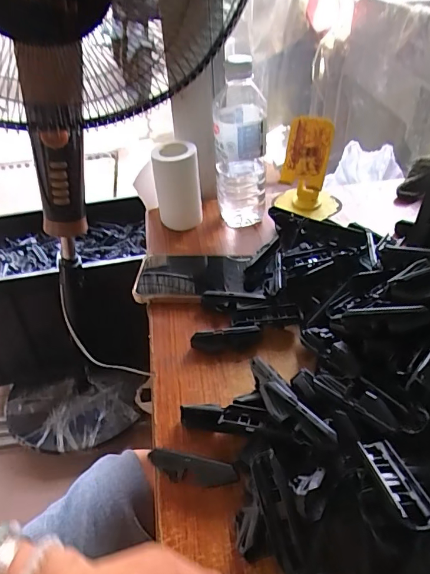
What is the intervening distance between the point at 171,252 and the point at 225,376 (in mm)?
207

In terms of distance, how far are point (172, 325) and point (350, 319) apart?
19.4 cm

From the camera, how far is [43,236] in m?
1.234

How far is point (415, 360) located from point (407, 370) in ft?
0.033

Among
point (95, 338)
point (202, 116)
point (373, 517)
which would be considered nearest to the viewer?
point (373, 517)

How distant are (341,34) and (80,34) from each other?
6.225 ft

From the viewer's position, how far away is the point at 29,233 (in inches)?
48.94

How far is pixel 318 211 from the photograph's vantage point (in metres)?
0.650

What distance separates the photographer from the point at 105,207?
4.273ft

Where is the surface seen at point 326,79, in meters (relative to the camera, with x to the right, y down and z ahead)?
(0.515, -0.961, 2.020)

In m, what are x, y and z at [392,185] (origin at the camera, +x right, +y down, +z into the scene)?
(0.285, -0.163, 0.698)

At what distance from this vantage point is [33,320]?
3.441 feet

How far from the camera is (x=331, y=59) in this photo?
6.770ft

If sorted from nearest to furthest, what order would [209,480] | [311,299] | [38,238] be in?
[209,480], [311,299], [38,238]

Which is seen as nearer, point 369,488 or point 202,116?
point 369,488

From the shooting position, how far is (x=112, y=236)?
1286 mm

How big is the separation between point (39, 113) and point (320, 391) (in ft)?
1.610

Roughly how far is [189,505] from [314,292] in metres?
0.247

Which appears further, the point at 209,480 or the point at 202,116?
the point at 202,116

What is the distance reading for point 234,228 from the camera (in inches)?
24.58

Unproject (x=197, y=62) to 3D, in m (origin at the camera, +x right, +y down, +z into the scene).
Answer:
(-0.020, -0.254, 0.492)

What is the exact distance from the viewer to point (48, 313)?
102.9 cm

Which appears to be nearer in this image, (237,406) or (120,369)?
(237,406)
